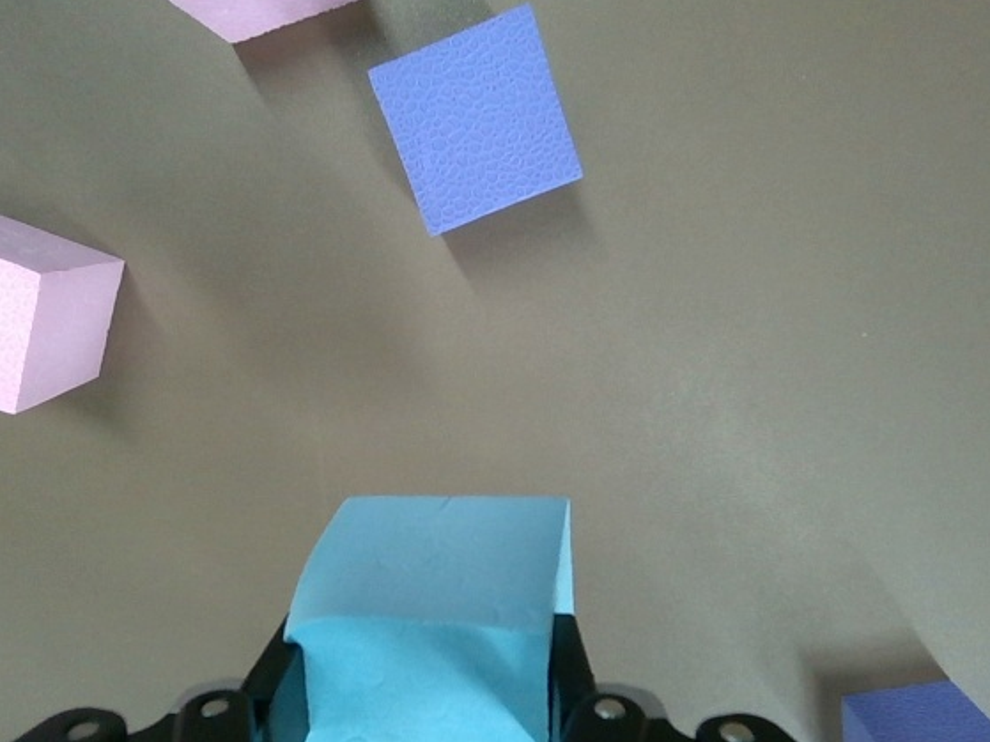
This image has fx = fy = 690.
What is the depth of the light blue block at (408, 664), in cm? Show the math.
Actual span ≈ 4.9 cm
Edges: (307, 664), (548, 664)
Apparent span = 548 - 307 = 241 px
Distance = focal length * actual span / apparent span = 690 * 4.9 / 241 = 14.0 cm
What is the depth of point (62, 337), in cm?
28.8
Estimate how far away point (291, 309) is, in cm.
32.1
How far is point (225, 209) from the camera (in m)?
0.309
